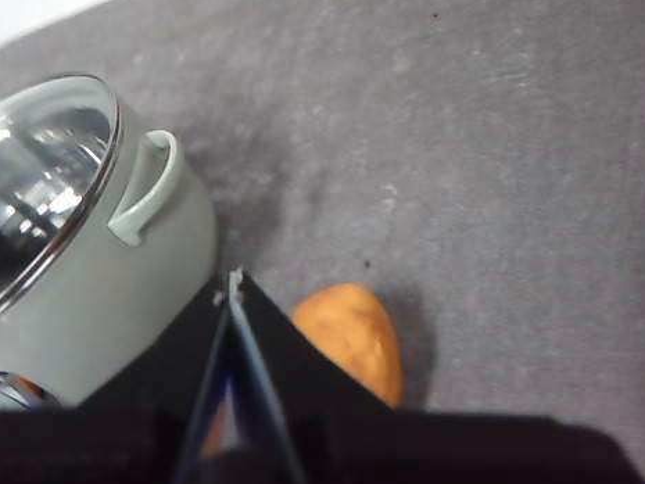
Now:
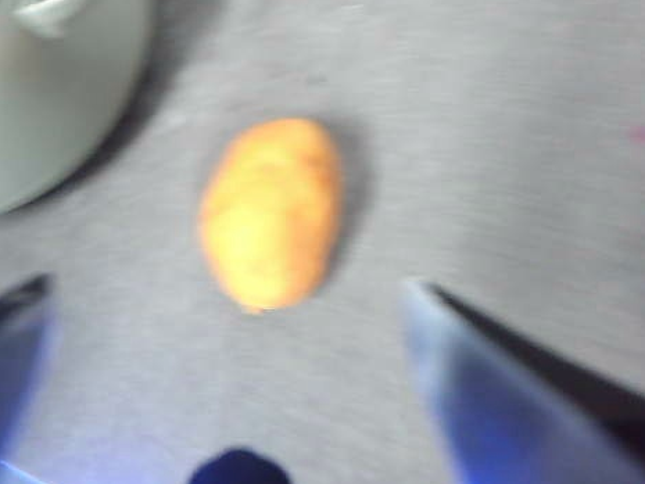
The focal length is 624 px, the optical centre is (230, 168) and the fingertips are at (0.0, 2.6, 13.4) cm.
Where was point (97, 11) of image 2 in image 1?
[171, 223]
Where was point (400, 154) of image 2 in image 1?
[450, 312]
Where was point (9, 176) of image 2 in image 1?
[94, 381]
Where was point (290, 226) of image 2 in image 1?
[351, 372]
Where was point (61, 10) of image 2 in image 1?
[139, 217]
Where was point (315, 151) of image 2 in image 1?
[362, 306]
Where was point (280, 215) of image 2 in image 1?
[341, 362]
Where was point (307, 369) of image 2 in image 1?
out of view
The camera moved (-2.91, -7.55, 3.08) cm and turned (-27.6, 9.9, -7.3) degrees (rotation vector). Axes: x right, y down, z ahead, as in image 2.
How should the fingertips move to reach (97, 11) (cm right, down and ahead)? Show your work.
Same point in image 1: (171, 223)
Lens distortion: small
With the camera's turn undone = (171, 223) rotated by (27.6, -9.9, 7.3) degrees = (61, -112)
Disparity in y = -112 - 11 = -123 px
Pixels from centre = -112 - 168 = -280 px
Depth = (focal length * move down - pixels from centre * move ahead) / disparity = (624 * (-7.55) - (-280) * 3.08) / (-123) = (-4711.2 - (-862.4)) / (-123) = -3848.8 / (-123) = 31.3 cm
Right of the camera = (x - centre x) * depth / focal length = (97 - 230) * 31.3 / 624 = -6.7 cm
Down from the camera = (y - centre y) * depth / focal length = (11 - 168) * 31.3 / 624 = -7.9 cm
From the fingertips = (right, down, depth) - fingertips = (-6.7, -7.9, 31.3) - (0.0, 2.6, 13.4) = (-6.7, -10.5, 17.9) cm
Between the fingers? no
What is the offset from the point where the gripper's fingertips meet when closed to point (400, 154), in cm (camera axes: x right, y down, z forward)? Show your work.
Same point in image 1: (450, 312)
Lens distortion: small
With the camera's turn undone = (450, 312) rotated by (27.6, -9.9, 7.3) degrees = (333, 25)
Disparity in y = 25 - 154 = -129 px
Pixels from centre = 25 - 168 = -143 px
Depth = (focal length * move down - pixels from centre * move ahead) / disparity = (624 * (-7.55) - (-143) * 3.08) / (-129) = (-4711.2 - (-440.44)) / (-129) = -4270.76 / (-129) = 33.1 cm
Right of the camera = (x - centre x) * depth / focal length = (400 - 230) * 33.1 / 624 = 9.0 cm
Down from the camera = (y - centre y) * depth / focal length = (154 - 168) * 33.1 / 624 = -0.7 cm
From the fingertips = (right, down, depth) - fingertips = (9.0, -0.7, 33.1) - (0.0, 2.6, 13.4) = (9.0, -3.3, 19.7) cm
Between the fingers? no
